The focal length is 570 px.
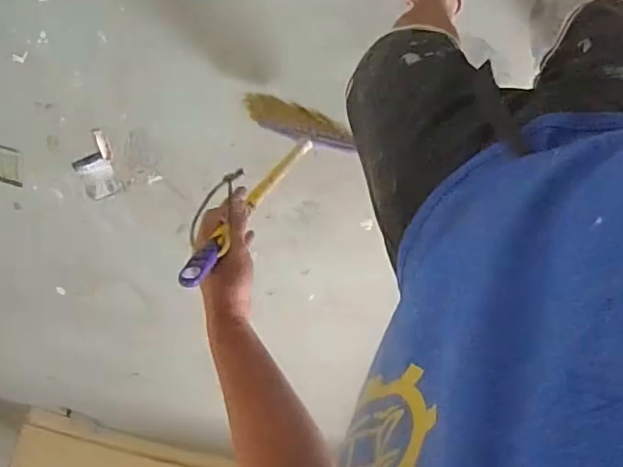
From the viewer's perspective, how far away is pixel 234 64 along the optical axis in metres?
1.29

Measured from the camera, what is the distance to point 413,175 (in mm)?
557

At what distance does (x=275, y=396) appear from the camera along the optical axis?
0.51 meters

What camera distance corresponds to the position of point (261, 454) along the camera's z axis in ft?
1.55

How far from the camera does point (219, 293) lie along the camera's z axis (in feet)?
1.82

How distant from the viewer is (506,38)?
1.15 m

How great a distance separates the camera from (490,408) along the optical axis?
216mm

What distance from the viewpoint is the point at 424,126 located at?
1.917 ft

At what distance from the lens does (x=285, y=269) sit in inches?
72.96
